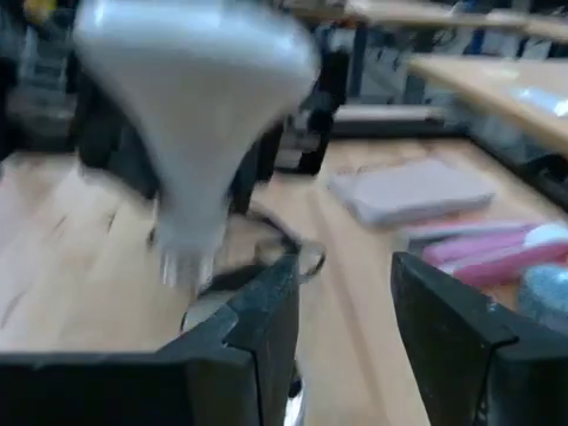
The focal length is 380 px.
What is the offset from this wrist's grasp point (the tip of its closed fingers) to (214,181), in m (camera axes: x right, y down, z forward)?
(-0.048, -0.032, 0.061)

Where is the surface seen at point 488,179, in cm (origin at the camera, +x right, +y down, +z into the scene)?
(29.0, -4.8, 52.1)

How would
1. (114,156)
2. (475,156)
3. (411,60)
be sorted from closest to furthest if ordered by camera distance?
(114,156), (475,156), (411,60)

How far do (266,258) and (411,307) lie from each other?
0.919 ft

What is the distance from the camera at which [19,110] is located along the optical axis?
57.2 cm

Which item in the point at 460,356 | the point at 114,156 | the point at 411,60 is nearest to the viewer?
the point at 460,356

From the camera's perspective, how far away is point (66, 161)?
0.554m

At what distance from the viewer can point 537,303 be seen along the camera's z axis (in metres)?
0.276

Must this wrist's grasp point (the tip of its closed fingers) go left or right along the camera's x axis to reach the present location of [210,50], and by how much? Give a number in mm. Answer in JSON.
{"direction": "left", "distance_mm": 43}

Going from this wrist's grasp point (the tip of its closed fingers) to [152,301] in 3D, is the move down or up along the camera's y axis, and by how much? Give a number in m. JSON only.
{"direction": "down", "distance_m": 0.053}

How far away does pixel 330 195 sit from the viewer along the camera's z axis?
0.475 metres

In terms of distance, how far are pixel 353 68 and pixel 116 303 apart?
2808 mm

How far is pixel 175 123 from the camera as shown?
0.492 feet

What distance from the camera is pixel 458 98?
2.609 ft

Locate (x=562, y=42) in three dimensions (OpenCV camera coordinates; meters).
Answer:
(1.466, -0.901, 1.891)

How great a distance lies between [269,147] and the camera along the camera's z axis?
212 mm

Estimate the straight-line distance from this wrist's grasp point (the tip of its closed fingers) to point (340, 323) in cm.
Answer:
20.1

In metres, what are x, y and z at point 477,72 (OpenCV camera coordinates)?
(0.461, -0.335, 0.876)

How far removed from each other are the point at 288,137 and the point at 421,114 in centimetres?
55.2

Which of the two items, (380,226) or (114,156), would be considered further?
(380,226)

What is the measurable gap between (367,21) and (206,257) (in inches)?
76.72

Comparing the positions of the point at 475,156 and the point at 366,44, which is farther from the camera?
the point at 366,44

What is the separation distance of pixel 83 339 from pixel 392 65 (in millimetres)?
3789

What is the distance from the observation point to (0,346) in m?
0.281

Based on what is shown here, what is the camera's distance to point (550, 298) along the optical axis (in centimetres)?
27.1

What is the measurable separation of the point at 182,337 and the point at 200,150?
105 millimetres
